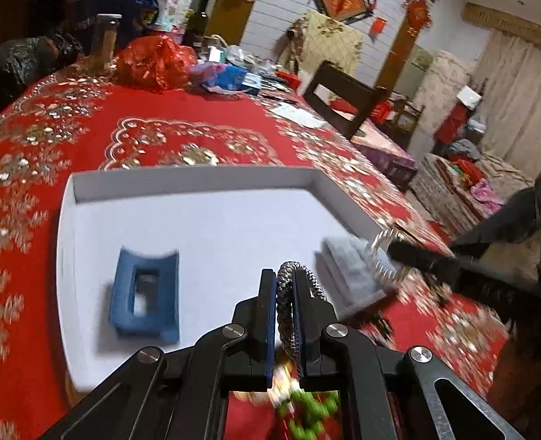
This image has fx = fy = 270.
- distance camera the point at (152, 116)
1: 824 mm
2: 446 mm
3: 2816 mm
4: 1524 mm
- 2
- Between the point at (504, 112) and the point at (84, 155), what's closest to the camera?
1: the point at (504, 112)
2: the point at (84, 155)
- 2
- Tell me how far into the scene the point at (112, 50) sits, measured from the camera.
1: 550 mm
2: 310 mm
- 1
